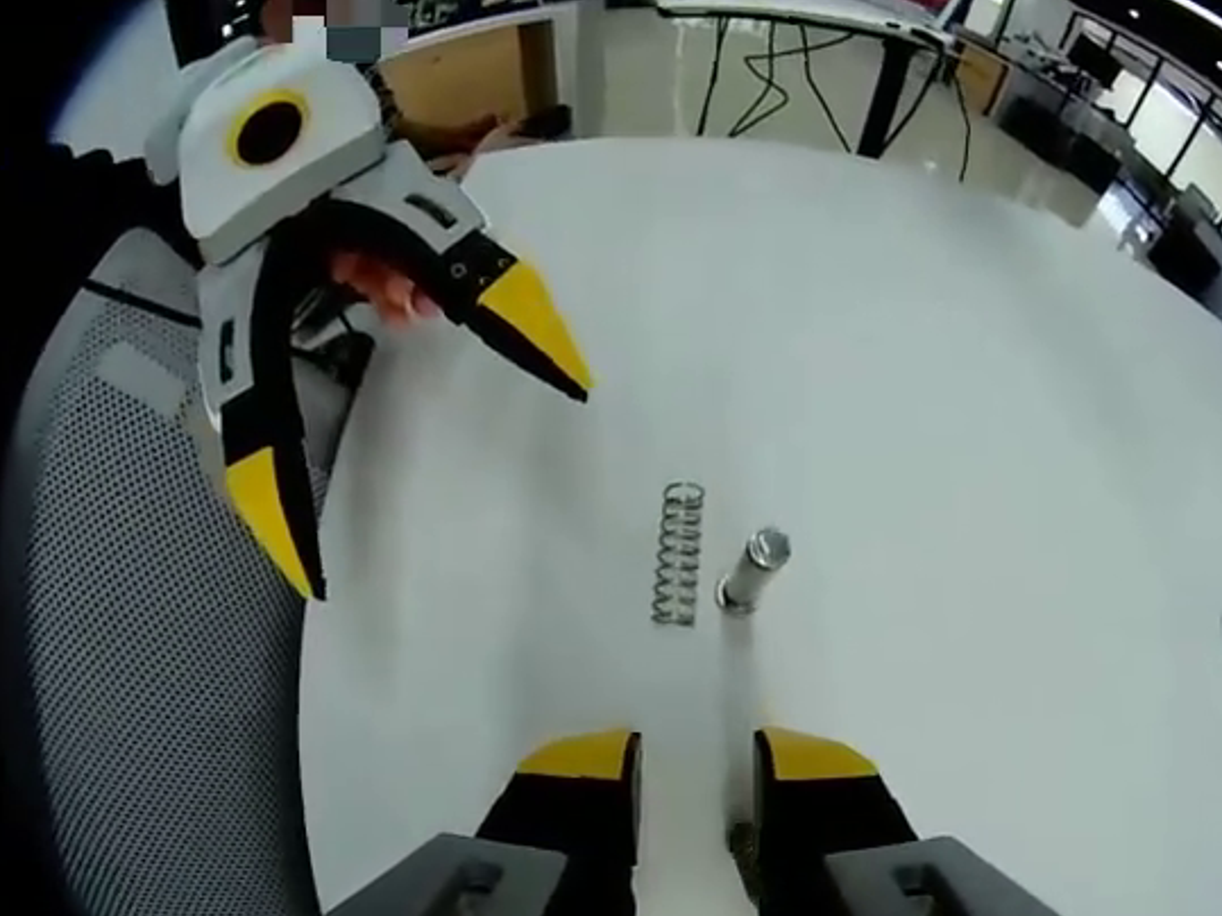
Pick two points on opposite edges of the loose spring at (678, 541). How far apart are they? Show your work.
True size ~ 5.7 cm
Opposite edges: (672, 623), (684, 481)
Apparent size = sqrt((684 - 672)**2 + (623 - 481)**2) = 143 px
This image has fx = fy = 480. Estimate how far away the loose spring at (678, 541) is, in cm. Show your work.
Distance from the camera = focal length * true size / apparent size = 480 * 5.7 / 143 = 19.1 cm
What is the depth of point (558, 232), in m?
0.257
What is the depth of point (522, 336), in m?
0.130
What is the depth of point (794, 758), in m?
0.084
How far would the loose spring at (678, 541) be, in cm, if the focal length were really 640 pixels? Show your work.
Distance from the camera = focal length * true size / apparent size = 640 * 5.7 / 143 = 25.5 cm
